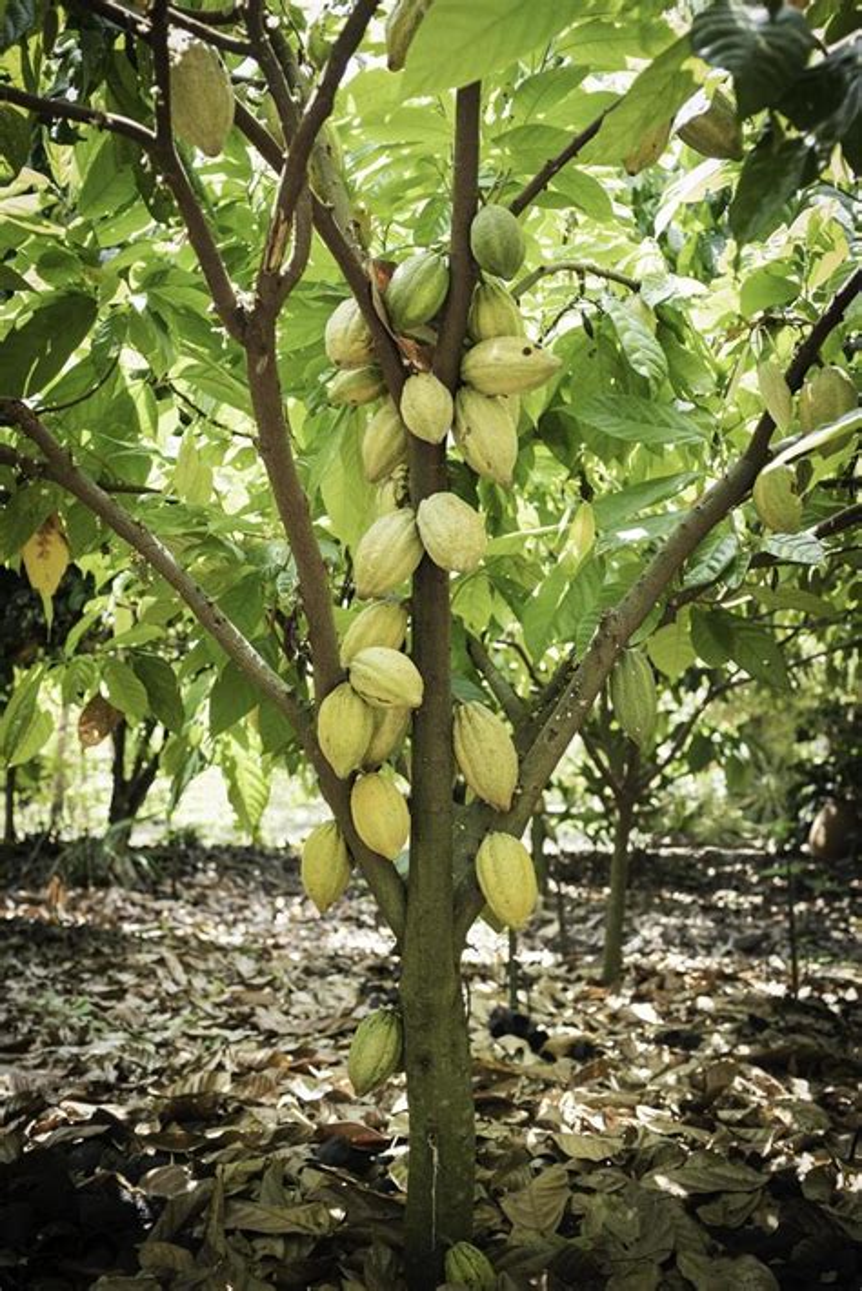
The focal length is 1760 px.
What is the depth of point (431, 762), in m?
2.657
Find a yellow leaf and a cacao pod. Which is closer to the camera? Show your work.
Yellow leaf: at (46, 557), depth ≈ 298.8 cm
Cacao pod: at (199, 93), depth ≈ 231.2 cm
Compare the depths: 231.2 < 298.8
Closer: cacao pod
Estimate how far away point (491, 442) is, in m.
2.506
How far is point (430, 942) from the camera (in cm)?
267.2
